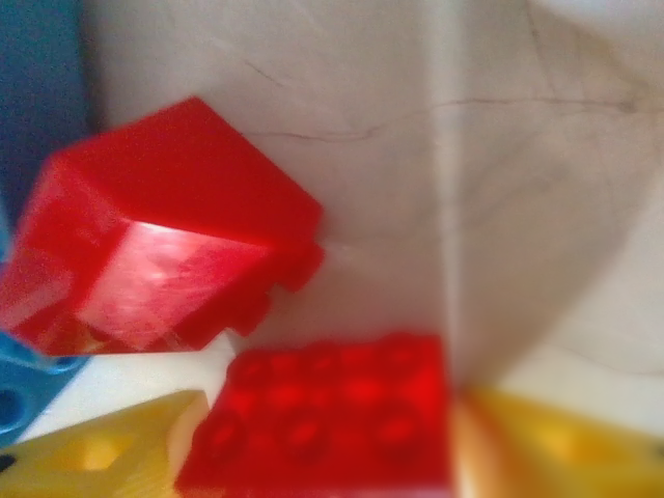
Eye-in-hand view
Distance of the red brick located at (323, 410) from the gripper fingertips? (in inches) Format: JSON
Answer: {"result_in": 0.8}
